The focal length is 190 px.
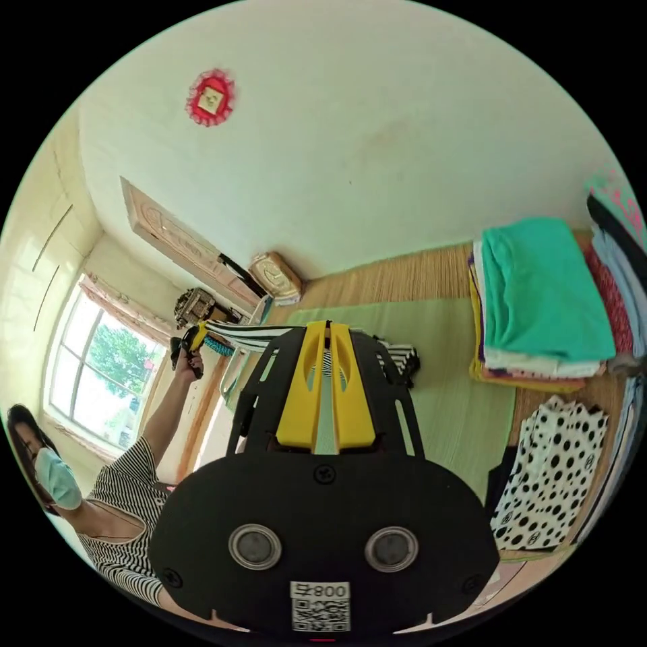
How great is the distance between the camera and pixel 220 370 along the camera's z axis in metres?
3.041

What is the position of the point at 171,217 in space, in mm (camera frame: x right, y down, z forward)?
(-1280, -899, 1079)

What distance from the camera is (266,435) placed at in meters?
0.059

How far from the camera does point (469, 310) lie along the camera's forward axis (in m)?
0.487

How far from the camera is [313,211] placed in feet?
2.452

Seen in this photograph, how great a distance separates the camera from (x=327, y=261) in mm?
1021

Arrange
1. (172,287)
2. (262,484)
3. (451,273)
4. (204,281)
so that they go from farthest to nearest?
(172,287) > (204,281) > (451,273) > (262,484)

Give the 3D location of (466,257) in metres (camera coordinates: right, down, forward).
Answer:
(0.516, -0.255, 0.559)

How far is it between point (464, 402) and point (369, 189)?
746mm

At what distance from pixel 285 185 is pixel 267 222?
0.265 m

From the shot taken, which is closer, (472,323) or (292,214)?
(472,323)

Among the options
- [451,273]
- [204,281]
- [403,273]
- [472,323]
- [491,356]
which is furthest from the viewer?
[204,281]

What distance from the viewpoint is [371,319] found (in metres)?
0.743

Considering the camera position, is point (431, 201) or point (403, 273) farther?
point (403, 273)

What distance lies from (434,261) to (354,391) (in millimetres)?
765

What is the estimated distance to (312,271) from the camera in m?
1.147

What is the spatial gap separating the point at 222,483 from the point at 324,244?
98.5cm

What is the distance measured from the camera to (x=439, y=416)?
418mm

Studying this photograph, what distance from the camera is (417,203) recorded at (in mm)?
549

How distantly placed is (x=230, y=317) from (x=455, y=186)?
2.810 m

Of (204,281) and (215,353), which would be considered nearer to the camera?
(204,281)

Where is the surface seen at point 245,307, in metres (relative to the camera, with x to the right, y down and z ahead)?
(-1.051, -0.247, 2.296)

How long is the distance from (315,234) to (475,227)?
712 mm
